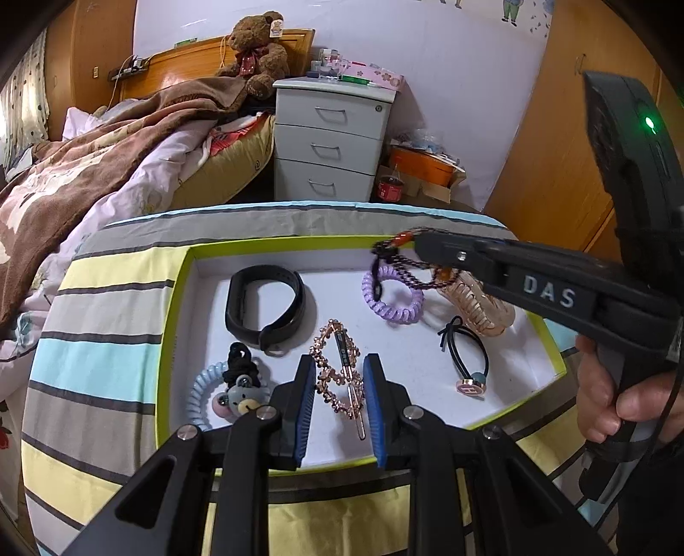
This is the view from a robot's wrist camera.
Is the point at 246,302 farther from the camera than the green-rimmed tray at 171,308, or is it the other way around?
point at 246,302
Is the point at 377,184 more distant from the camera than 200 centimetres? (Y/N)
N
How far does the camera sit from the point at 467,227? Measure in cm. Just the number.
30.2
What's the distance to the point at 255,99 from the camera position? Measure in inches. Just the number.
29.4
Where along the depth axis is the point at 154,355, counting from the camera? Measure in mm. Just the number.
146
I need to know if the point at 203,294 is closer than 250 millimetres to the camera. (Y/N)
Y
